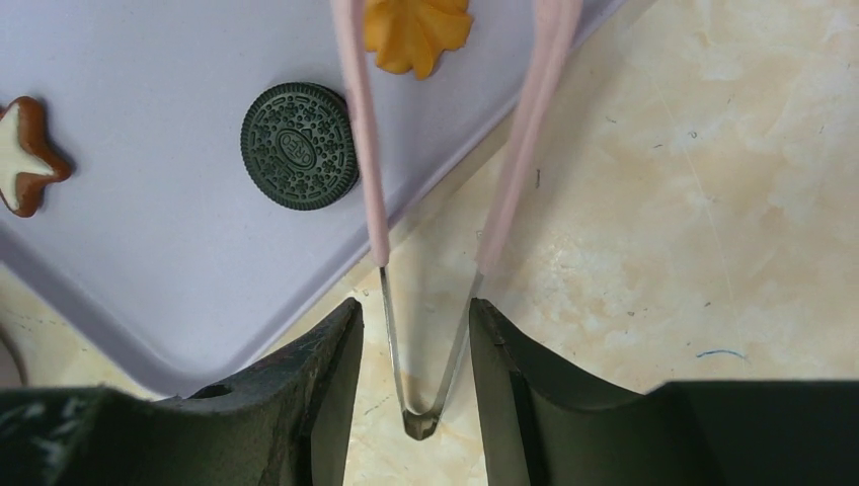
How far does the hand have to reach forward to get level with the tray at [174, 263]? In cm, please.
3.9 cm or so.

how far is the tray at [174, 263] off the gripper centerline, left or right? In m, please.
My estimate is 0.110 m left.

